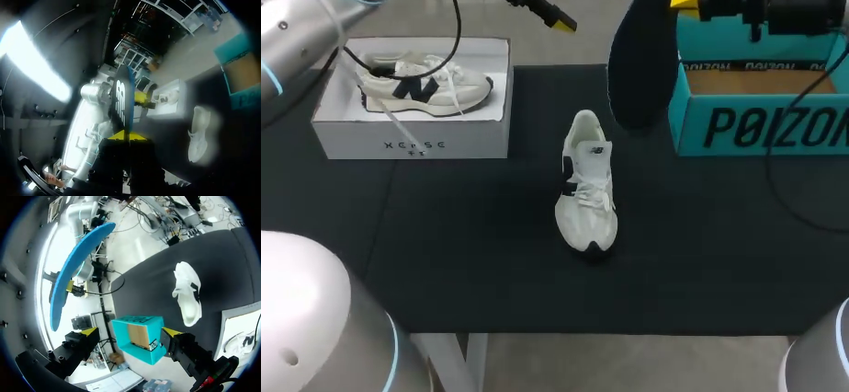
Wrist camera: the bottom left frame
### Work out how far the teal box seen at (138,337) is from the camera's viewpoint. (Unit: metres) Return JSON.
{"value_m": 0.68}

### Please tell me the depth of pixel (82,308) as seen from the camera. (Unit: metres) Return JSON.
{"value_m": 2.66}

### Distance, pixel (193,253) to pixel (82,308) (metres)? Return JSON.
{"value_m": 3.16}

